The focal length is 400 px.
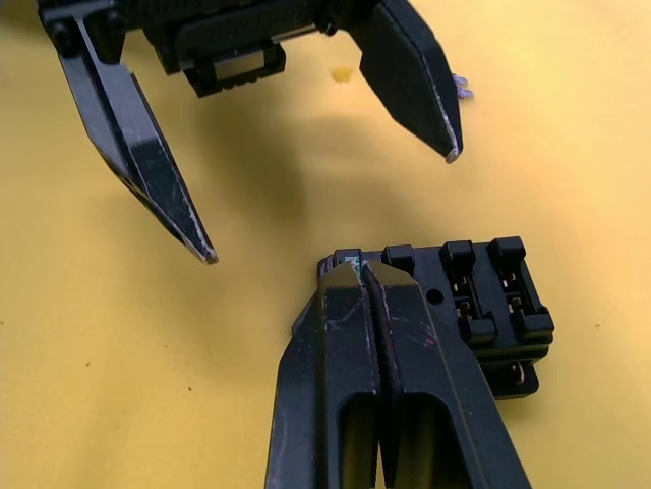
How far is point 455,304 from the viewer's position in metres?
0.123

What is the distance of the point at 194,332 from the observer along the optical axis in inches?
4.79

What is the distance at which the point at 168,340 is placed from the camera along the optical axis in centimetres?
12.0

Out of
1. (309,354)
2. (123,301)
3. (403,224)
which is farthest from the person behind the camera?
(403,224)

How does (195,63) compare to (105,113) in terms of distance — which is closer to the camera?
(105,113)

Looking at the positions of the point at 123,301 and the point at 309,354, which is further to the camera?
the point at 123,301

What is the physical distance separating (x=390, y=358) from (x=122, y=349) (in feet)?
0.290

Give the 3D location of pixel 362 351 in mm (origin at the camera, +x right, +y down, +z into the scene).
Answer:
(5, 17, 64)

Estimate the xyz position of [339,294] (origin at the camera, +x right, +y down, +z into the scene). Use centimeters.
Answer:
(0.2, 1.0, 7.6)

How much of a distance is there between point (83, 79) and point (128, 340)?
0.072 meters

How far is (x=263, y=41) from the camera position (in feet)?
0.453

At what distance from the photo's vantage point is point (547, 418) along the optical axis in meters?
0.127

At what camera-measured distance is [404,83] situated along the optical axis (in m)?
0.124

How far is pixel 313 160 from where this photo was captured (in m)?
0.162

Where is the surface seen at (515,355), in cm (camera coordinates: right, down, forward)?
(5.4, 3.3, 11.8)

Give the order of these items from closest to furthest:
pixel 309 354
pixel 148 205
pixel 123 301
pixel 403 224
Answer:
1. pixel 309 354
2. pixel 148 205
3. pixel 123 301
4. pixel 403 224

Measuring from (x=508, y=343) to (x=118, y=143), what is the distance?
0.386ft

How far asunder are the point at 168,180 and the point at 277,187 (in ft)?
0.190

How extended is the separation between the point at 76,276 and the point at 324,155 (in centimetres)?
9.8

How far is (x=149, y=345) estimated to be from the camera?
0.118 m

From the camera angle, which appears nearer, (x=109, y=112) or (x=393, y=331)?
(x=393, y=331)

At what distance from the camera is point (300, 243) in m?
0.143

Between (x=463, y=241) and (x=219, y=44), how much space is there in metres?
0.100
